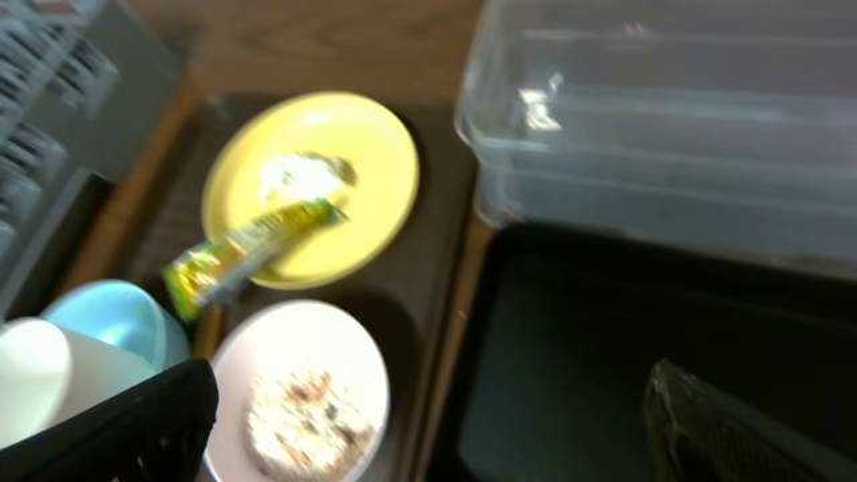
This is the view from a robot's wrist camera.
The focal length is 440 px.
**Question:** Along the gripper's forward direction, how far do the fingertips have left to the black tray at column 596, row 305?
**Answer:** 17.8 centimetres from the fingertips.

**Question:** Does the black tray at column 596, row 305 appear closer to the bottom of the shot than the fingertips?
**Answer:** No.

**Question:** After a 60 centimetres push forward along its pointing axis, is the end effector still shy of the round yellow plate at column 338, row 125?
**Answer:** no

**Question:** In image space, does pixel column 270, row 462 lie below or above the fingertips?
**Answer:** In the 2D image, pixel column 270, row 462 is below the fingertips.

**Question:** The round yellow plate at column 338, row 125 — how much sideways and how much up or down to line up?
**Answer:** Jog 8.1 centimetres to the left and 0.1 centimetres up.

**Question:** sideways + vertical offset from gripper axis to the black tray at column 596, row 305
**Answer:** Aligning the claw with the black tray at column 596, row 305 in the gripper's frame takes 11.6 centimetres to the right and 9.3 centimetres down.

